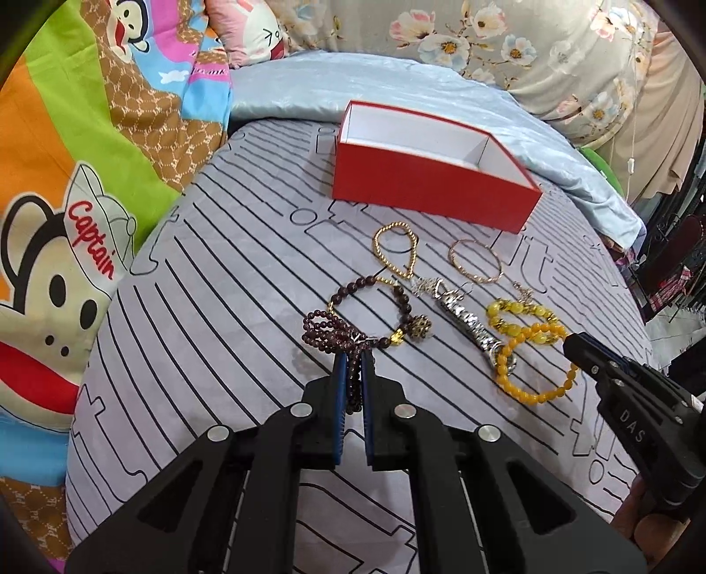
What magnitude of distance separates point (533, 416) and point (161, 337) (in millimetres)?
286

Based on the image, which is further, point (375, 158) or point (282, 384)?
point (375, 158)

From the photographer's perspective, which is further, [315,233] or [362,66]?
[362,66]

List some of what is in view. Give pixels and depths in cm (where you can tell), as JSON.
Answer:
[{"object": "dark-bead bracelet", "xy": [328, 334]}, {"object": "sheet", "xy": [212, 309], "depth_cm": 18.0}]

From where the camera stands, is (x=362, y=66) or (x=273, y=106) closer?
(x=273, y=106)

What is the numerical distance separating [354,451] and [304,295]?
11.5cm

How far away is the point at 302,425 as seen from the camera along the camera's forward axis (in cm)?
6.6

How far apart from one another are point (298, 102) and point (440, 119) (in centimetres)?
23.6

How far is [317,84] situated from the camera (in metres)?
0.46

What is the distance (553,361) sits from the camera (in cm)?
19.0

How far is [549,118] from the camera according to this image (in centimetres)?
85.2

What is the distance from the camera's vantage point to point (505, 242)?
0.895ft

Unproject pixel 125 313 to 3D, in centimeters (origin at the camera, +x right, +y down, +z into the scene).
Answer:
(-18.5, 2.2, 16.2)

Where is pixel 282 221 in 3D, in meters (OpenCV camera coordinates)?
(-0.066, -0.061, 0.242)

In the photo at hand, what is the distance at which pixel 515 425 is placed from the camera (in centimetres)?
15.4

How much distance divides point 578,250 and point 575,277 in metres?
0.08

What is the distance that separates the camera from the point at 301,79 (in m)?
0.49

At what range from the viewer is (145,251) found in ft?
0.65
